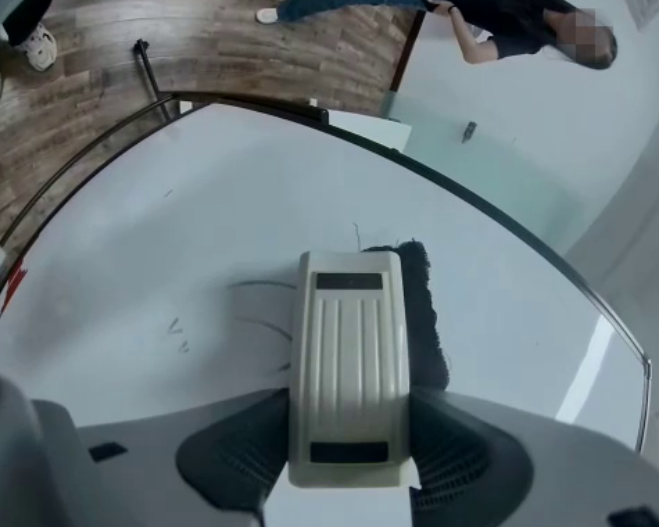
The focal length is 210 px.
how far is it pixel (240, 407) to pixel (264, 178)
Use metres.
approximately 0.200 metres
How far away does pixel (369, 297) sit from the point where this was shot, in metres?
approximately 0.096 metres
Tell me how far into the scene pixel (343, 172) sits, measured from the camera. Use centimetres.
approximately 20.9 centimetres
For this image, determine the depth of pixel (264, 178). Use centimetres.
approximately 20.5 centimetres
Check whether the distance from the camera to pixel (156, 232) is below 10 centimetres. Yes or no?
no
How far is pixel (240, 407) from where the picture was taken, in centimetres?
approximately 6.4 centimetres
